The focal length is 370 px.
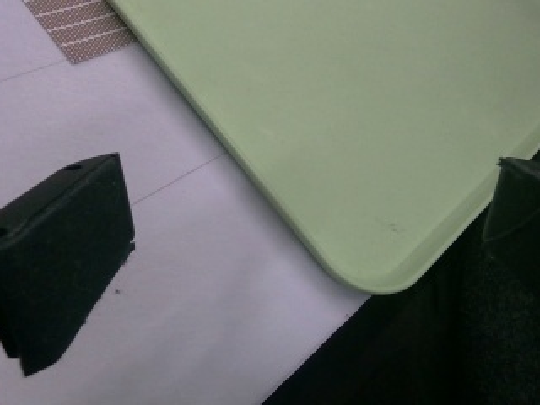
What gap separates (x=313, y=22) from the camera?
0.255m

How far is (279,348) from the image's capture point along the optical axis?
0.162 metres

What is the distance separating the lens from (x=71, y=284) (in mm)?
69

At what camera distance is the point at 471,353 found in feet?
0.747

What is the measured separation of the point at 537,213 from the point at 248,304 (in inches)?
4.84

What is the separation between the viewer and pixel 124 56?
0.210 metres

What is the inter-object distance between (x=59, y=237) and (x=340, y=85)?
8.11 inches

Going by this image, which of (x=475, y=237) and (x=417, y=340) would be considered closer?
(x=417, y=340)

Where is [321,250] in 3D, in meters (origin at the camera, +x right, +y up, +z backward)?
(0.025, -0.023, -0.177)

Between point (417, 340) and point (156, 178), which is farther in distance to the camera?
point (417, 340)

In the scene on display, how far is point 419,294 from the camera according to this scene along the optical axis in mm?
248

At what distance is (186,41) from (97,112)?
0.232 ft

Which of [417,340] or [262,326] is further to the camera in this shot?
[417,340]

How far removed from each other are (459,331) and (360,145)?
0.463ft

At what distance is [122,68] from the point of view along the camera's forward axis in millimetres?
206

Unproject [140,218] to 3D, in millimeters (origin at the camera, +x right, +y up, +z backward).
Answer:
(-60, -7, -172)

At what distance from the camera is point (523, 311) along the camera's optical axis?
0.734 ft

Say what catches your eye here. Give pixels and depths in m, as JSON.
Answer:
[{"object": "tray", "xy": [348, 108], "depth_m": 0.229}]
